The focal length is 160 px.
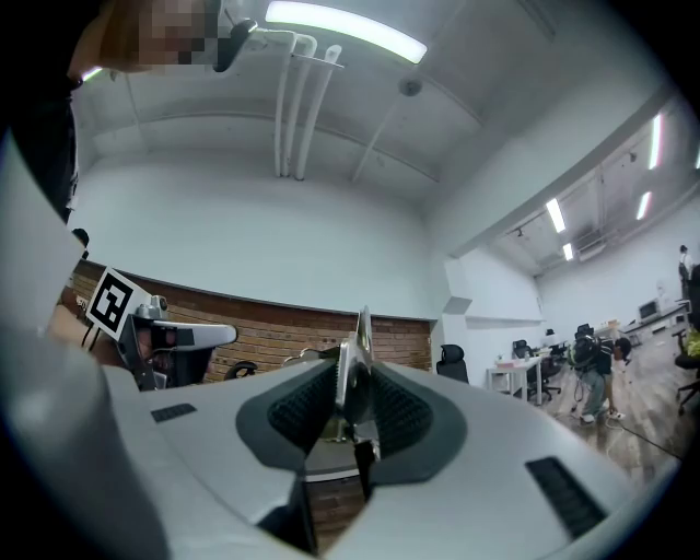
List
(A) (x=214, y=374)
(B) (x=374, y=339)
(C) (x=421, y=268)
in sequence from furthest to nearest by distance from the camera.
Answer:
(C) (x=421, y=268), (B) (x=374, y=339), (A) (x=214, y=374)

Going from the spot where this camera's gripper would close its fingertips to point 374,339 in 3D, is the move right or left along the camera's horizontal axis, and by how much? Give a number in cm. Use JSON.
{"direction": "right", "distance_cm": 19.1}

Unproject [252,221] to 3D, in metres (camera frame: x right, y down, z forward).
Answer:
(-0.882, -0.512, 1.251)

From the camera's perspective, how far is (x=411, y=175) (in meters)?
1.889

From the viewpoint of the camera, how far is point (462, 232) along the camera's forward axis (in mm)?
1586

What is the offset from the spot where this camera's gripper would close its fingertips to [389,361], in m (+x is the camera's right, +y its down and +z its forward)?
(0.334, 0.687, 1.299)

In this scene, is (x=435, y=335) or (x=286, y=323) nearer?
(x=286, y=323)

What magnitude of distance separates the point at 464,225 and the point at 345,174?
1565 mm

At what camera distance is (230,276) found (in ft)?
3.412

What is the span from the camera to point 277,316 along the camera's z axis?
1203 mm

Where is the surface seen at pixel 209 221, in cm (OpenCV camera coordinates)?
(-123.4, -50.5, 109.6)

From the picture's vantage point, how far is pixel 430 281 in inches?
70.29

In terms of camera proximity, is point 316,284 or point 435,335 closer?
point 316,284

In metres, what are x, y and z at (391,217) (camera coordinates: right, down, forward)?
(0.457, -0.788, 1.943)

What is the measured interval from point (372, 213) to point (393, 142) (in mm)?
974

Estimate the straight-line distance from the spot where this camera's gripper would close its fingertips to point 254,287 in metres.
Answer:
1.212

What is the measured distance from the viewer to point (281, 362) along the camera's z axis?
109.0cm

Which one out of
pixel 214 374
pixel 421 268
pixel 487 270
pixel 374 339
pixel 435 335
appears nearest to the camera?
pixel 214 374

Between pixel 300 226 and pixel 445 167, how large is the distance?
6.781ft

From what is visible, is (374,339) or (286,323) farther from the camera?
(374,339)

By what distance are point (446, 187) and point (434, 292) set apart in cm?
137.7

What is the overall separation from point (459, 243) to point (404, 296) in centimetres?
87.8

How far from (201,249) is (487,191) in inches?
104.39

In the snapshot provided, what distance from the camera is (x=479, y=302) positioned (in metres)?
2.032

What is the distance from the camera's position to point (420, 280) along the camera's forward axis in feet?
5.690

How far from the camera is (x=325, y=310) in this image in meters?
1.258

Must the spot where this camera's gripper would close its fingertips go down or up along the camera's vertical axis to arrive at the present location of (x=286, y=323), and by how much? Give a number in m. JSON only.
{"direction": "down", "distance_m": 0.279}
